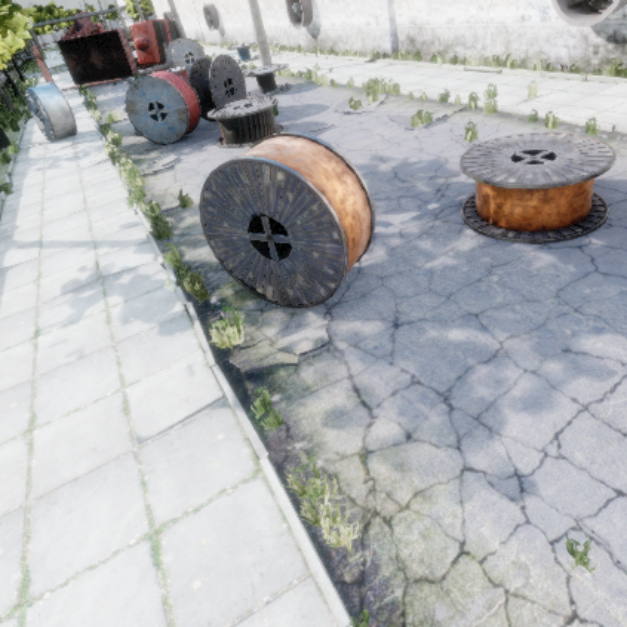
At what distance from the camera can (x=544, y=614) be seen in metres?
3.21

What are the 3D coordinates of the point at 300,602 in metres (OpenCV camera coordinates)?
(-0.09, 1.98, 3.56)

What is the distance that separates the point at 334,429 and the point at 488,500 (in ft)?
4.81

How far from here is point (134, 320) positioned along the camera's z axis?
22.5 feet

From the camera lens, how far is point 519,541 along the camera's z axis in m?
3.57

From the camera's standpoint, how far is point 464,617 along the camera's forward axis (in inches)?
130

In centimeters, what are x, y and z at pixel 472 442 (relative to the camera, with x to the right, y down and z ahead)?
(139, 109, 426)

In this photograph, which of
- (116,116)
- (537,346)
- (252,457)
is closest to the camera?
(252,457)

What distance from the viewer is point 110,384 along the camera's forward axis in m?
5.83

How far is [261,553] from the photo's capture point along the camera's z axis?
3887 millimetres

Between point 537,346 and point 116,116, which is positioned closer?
point 537,346

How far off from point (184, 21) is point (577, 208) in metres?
54.0

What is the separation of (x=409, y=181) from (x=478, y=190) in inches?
84.1

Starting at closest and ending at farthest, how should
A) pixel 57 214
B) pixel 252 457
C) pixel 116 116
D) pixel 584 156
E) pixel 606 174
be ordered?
pixel 252 457, pixel 584 156, pixel 606 174, pixel 57 214, pixel 116 116

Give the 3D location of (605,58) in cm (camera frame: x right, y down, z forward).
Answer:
(798, -697, 1202)

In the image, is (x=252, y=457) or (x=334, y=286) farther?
(x=334, y=286)

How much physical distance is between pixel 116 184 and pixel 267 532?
428 inches

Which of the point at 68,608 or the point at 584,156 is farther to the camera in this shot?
the point at 584,156

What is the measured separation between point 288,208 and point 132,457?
119 inches

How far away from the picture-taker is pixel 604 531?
347 centimetres

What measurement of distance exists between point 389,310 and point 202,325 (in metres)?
2.49

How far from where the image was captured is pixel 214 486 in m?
4.44

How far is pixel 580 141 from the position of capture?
6776 mm
